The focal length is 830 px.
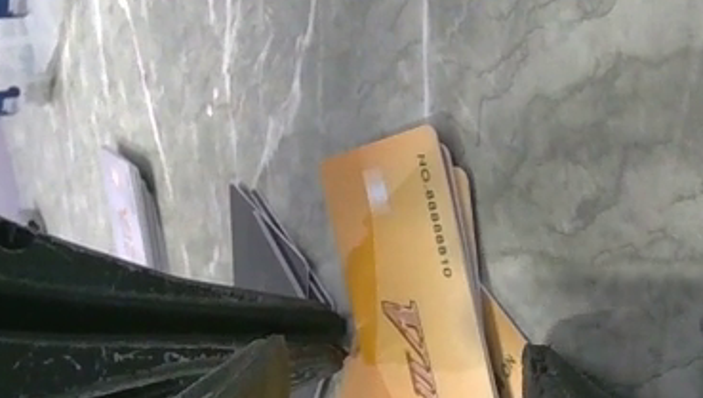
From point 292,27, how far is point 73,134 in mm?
315

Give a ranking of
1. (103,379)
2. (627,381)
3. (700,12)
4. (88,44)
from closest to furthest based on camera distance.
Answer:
(700,12)
(627,381)
(103,379)
(88,44)

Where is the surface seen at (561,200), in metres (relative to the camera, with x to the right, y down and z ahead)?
(0.035, 0.000, 0.134)

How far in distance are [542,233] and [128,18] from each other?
245mm

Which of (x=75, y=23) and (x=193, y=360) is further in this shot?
(x=75, y=23)

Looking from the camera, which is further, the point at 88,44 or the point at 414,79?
the point at 88,44

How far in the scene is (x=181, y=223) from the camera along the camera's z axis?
33.6 centimetres

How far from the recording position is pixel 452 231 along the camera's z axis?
0.16 meters

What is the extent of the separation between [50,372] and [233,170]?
0.10 m

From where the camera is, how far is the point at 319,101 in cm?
20.6

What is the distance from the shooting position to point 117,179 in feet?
1.25

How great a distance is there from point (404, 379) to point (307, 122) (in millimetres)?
70

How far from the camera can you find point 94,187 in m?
0.47

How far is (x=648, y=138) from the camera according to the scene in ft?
0.38

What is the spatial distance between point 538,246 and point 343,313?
8.7 centimetres

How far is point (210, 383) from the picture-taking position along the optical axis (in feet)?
0.40

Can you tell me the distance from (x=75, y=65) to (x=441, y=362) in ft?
1.09

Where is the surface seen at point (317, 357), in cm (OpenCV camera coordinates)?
(-0.8, 4.0, 20.8)

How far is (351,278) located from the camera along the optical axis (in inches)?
8.10

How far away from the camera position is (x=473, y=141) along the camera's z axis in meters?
0.15

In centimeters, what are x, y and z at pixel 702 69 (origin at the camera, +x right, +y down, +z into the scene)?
(4.6, -1.7, 10.5)

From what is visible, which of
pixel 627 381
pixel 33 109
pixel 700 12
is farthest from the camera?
pixel 33 109
